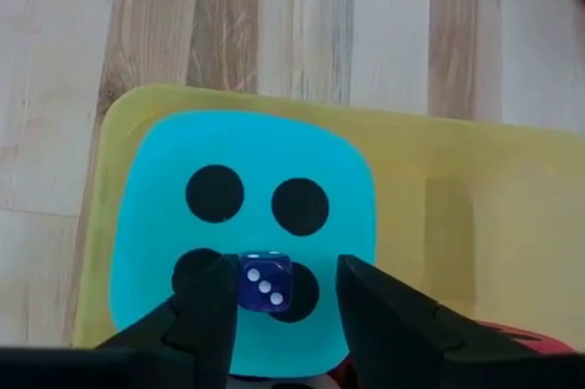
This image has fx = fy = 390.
Hey, is the cyan die at pixel (240,230) within 0.78 cm of your fingertips right now? Answer yes or no.
no
Fingertips to the small blue die at pixel (263,283), what's the distance in cm? A rough figure will do. Leave out the unit.
1
